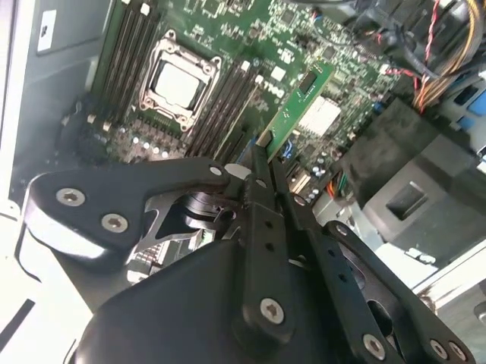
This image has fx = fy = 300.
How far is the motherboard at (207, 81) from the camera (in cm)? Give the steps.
Physical span ≈ 32.4 cm
Opposite edges: (99, 59), (369, 116)
Span in pixels = √((369 − 99)² + (116 − 59)²) = 276 px
Distance from the camera = focal length × physical span ÷ span in pixels = 300 × 32.4 ÷ 276 = 35.2 cm
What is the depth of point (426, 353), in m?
0.078
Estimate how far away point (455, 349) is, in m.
0.084
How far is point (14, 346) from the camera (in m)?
1.313
